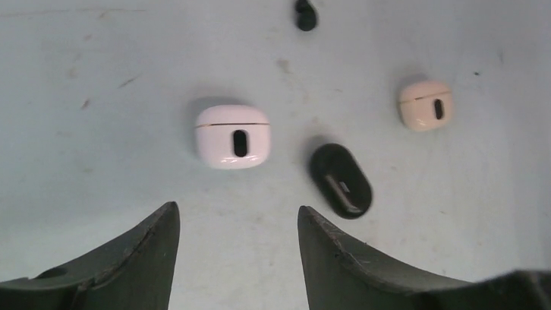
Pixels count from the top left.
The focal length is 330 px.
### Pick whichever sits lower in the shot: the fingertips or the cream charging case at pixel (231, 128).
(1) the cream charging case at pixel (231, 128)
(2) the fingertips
2

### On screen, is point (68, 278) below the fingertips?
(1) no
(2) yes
2

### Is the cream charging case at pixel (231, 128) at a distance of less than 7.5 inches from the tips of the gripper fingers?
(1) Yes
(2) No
1

